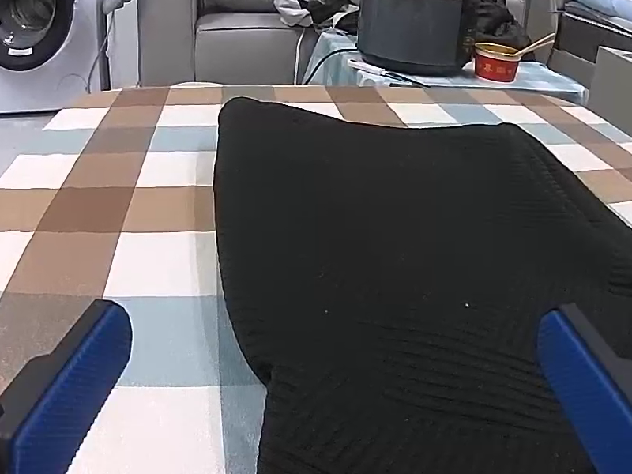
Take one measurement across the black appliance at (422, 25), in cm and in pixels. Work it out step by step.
Real size ≈ 28.7 cm
Edge pixels: (360, 17), (474, 32)
Apparent size = √((474 - 360)² + (32 - 17)²) = 115 px
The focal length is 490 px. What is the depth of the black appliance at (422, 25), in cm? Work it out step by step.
Depth = focal length · real size / apparent size = 490 · 28.7 / 115 = 122.3 cm
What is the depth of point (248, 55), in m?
1.670
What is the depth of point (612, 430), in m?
0.070
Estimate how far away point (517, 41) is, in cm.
146.9
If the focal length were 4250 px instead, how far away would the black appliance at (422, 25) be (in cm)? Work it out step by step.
Depth = focal length · real size / apparent size = 4250 · 28.7 / 115 = 1060.7 cm
